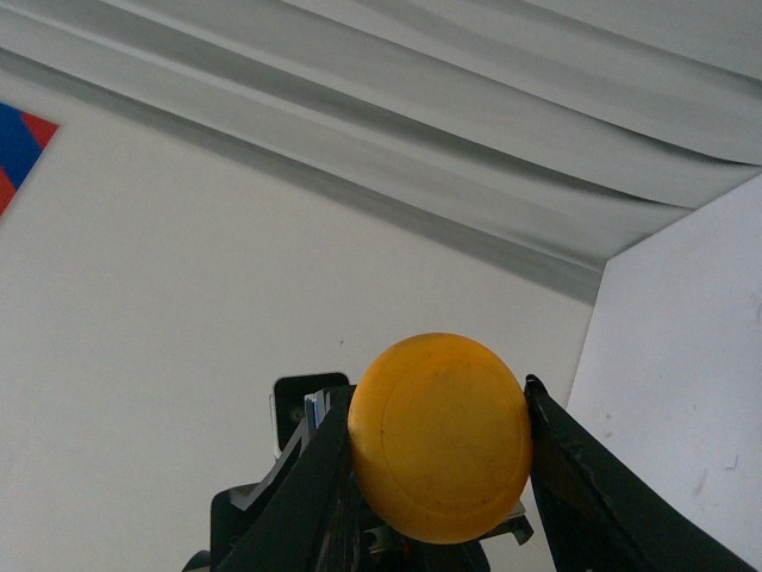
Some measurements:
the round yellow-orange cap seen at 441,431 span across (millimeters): 33
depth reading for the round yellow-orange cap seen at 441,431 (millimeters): 85
